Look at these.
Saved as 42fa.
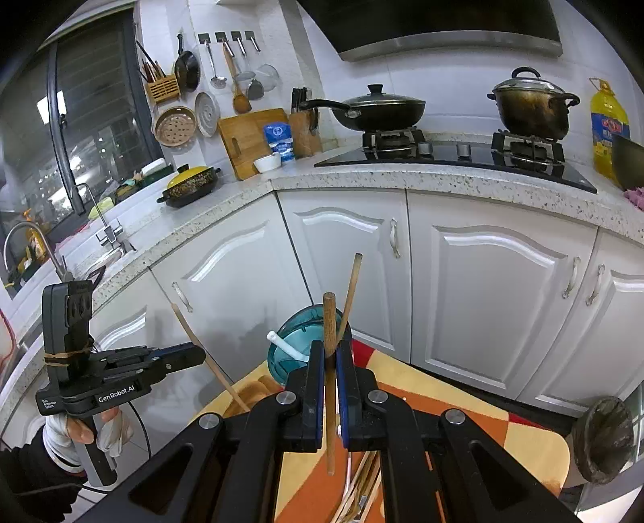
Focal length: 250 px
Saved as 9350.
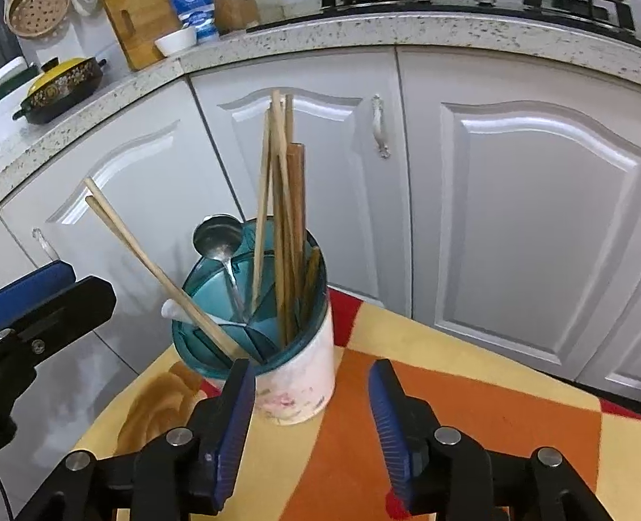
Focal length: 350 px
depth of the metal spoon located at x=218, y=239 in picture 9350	26.1 centimeters
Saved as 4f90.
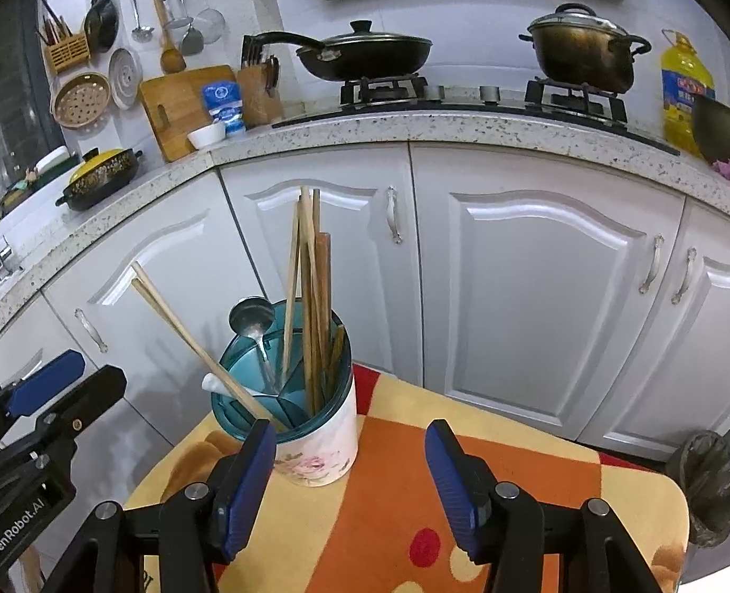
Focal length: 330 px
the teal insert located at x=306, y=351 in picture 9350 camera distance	21.1 centimeters
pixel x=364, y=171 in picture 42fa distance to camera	50.6 centimeters
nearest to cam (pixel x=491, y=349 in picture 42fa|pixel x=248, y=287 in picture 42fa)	pixel x=491, y=349 in picture 42fa
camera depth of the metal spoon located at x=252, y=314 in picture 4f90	26.0 centimeters
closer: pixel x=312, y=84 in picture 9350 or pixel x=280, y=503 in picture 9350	pixel x=280, y=503 in picture 9350
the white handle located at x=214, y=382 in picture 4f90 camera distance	22.2 centimeters
